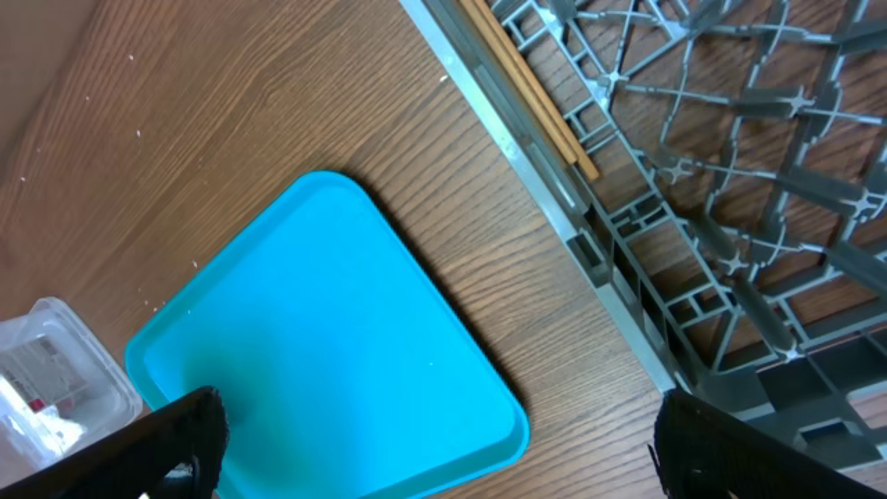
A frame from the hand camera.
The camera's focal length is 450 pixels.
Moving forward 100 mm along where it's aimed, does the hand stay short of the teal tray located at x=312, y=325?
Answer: yep
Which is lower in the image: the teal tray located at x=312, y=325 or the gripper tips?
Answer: the gripper tips
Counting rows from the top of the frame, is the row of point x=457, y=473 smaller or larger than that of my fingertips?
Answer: larger
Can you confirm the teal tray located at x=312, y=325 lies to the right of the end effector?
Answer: nope
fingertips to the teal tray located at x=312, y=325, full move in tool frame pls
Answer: 125 mm to the left / 176 mm down / 290 mm forward
